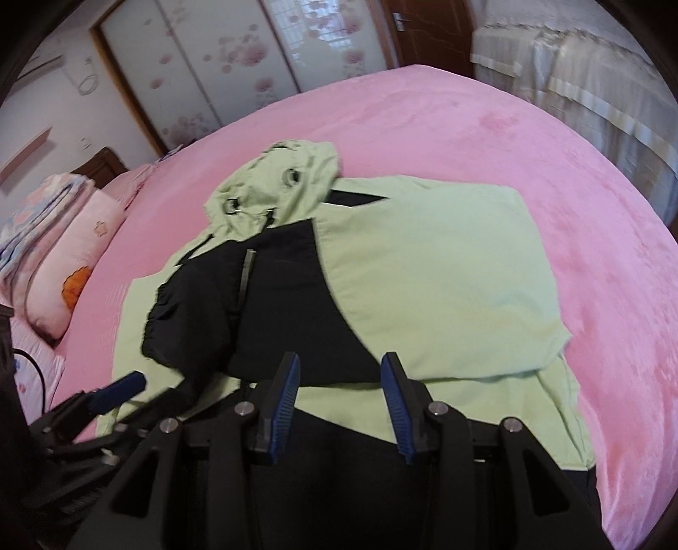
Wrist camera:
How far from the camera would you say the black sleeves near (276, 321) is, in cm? 23.5 cm.
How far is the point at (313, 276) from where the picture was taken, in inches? 10.2 in.
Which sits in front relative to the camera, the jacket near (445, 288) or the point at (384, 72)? The jacket near (445, 288).
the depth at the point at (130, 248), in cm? 54.4 cm.
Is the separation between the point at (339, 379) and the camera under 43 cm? Yes.
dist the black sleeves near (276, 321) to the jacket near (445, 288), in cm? 15.3 cm.
